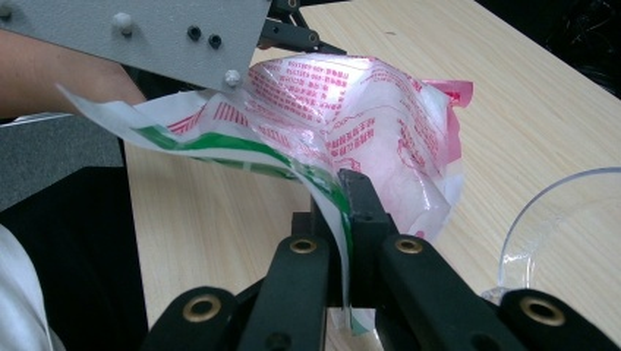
Which of pixel (223,15) and pixel (566,293) is at the front, depth-wise? pixel (223,15)
What's the distance to pixel (51,141) from the camera position in inches? Digits only. 44.0
For this image, determine the depth of pixel (489,29). [inches] Digits only. 20.1
distance pixel (223,15) and pixel (51,141)
[inches] Digits only. 52.9
Find the depth of pixel (504,304). [inches] Digits only. 2.3
